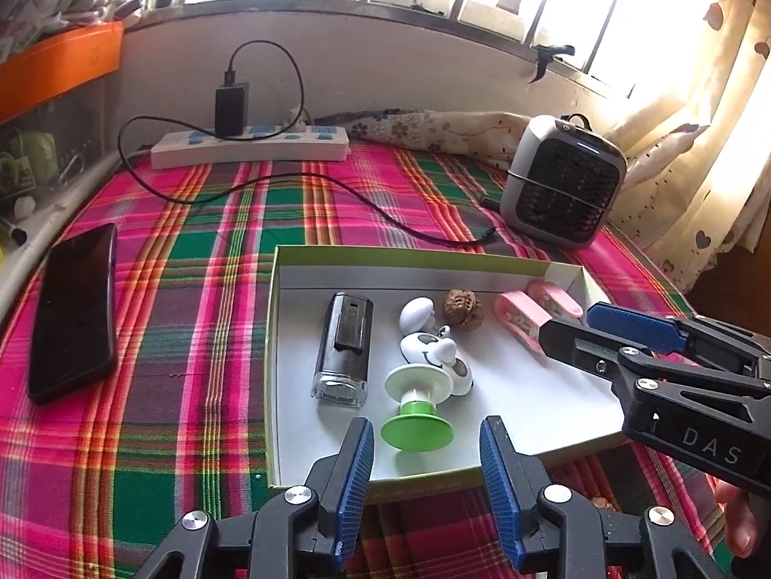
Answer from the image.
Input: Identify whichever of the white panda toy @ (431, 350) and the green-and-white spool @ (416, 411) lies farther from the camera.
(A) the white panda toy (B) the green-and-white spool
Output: A
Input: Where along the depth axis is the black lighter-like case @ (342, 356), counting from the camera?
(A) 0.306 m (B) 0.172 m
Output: B
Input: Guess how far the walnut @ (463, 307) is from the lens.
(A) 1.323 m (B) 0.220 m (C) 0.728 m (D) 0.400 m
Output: B
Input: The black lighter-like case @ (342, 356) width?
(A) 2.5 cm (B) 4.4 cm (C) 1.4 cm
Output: A
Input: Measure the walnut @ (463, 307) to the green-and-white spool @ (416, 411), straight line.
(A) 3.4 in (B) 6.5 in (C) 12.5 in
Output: A
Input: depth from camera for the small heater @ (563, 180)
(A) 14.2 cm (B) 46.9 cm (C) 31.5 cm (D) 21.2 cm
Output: C
